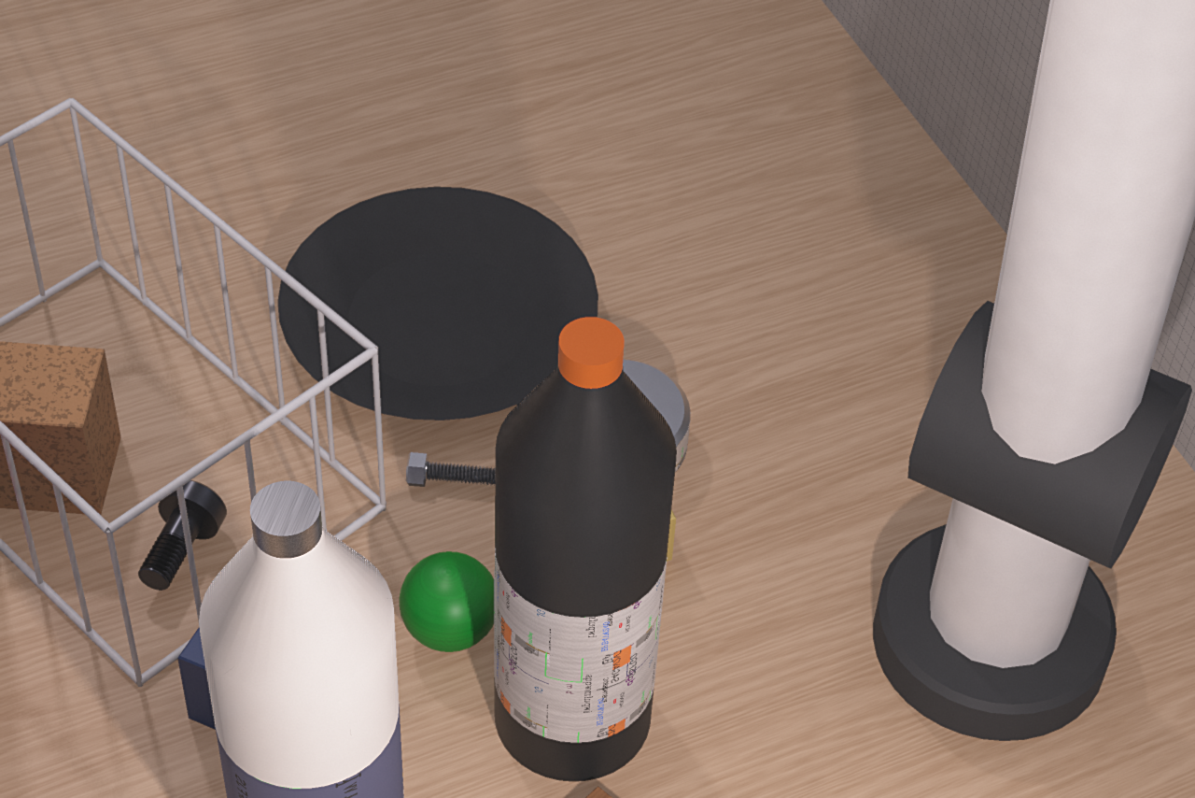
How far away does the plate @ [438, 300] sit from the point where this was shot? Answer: The camera is 149 centimetres from the plate @ [438, 300].
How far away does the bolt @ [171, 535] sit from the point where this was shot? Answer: The camera is 132 centimetres from the bolt @ [171, 535].
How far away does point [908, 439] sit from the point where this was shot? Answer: The camera is 143 centimetres from point [908, 439].
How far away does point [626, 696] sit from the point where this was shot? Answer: The camera is 121 centimetres from point [626, 696].
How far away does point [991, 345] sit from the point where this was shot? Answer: The camera is 111 centimetres from point [991, 345].
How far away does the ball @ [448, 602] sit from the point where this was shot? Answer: The camera is 127 centimetres from the ball @ [448, 602].
